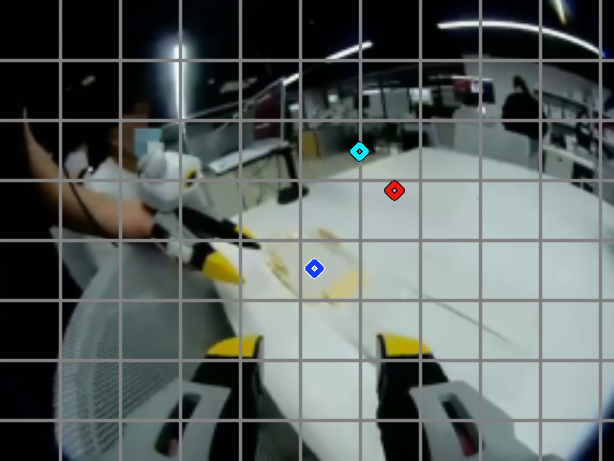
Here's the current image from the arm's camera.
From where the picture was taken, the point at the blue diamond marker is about 0.3 m away.
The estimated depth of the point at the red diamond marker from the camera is 0.6 m.
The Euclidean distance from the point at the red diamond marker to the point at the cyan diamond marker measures 4.7 m.
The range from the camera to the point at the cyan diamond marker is 4.8 m.
